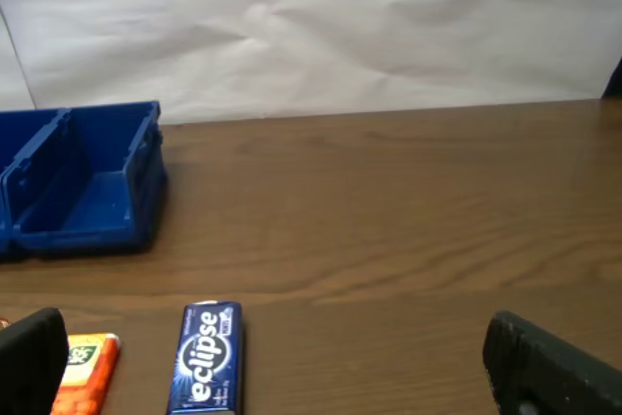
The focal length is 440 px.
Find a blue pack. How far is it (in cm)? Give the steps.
Location: (208, 354)
Edges: (176, 357), (242, 358)
Apparent size = sqrt((242 - 176)**2 + (358 - 357)**2) = 66 px
Real size ~ 3.9 cm
Distance = focal length * real size / apparent size = 440 * 3.9 / 66 = 26.0 cm
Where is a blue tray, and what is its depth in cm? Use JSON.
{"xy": [10, 192], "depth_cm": 35.1}
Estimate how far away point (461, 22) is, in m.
0.57
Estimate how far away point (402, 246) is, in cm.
37.7
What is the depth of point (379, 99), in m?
0.62
